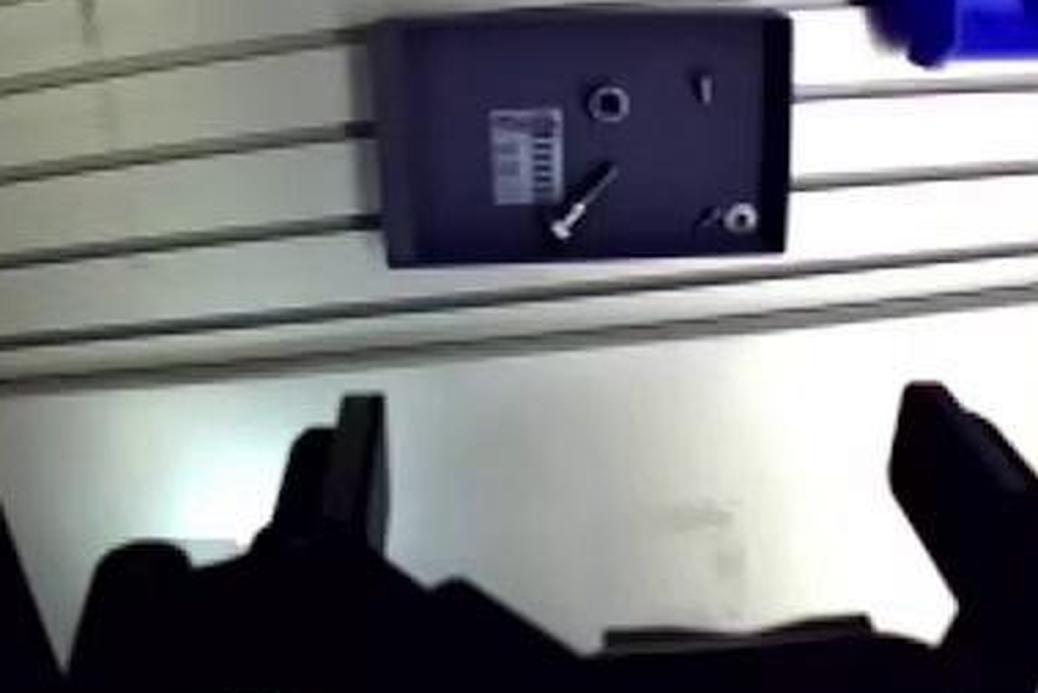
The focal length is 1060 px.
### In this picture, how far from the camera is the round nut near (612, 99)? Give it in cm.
52.9 cm

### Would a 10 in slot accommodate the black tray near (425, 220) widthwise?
Yes

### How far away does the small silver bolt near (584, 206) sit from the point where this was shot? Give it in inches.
21.4 in

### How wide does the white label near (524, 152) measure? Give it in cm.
3.7 cm

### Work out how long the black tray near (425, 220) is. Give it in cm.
21.2 cm

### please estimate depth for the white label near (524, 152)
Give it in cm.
54.1 cm

